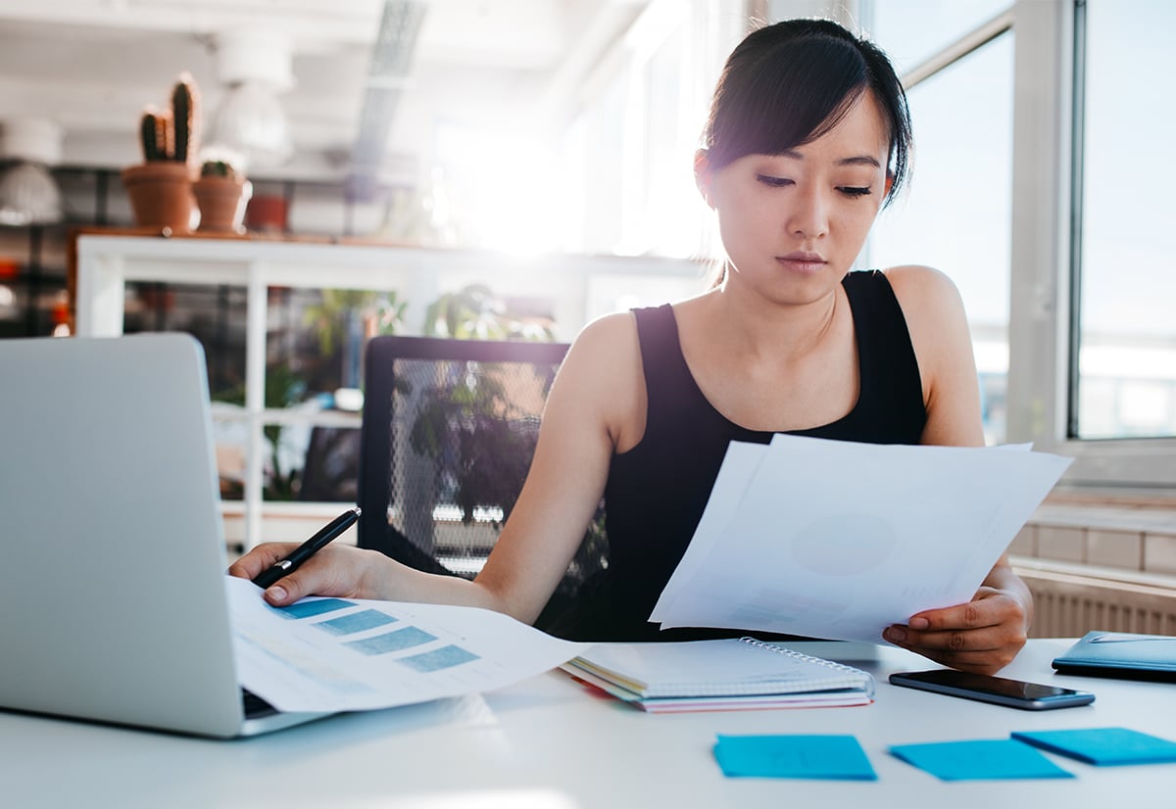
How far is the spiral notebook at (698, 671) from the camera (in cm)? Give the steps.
Edges: (575, 679), (863, 671)
Actual span parallel to the image plane ~ 18.2 cm
Span in the image = sqrt((863 - 575)**2 + (679 - 671)**2) = 288 px
Focal length ~ 1080 px
Depth = focal length * actual span / span in the image = 1080 * 18.2 / 288 = 68.2 cm
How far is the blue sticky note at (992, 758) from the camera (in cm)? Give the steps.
Edges: (889, 748), (1073, 776)
Actual span parallel to the image plane ~ 9.5 cm
Span in the image = sqrt((1073 - 889)**2 + (776 - 748)**2) = 186 px
Depth = focal length * actual span / span in the image = 1080 * 9.5 / 186 = 55.2 cm
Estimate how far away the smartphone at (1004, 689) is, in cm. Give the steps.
Edges: (892, 674), (1086, 706)
Actual span parallel to the image plane ~ 13.0 cm
Span in the image = sqrt((1086 - 892)**2 + (706 - 674)**2) = 197 px
Depth = focal length * actual span / span in the image = 1080 * 13.0 / 197 = 71.3 cm
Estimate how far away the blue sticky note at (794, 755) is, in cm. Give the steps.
Edges: (714, 757), (868, 758)
Actual span parallel to the image plane ~ 7.7 cm
Span in the image = sqrt((868 - 714)**2 + (758 - 757)**2) = 154 px
Depth = focal length * actual span / span in the image = 1080 * 7.7 / 154 = 54.0 cm
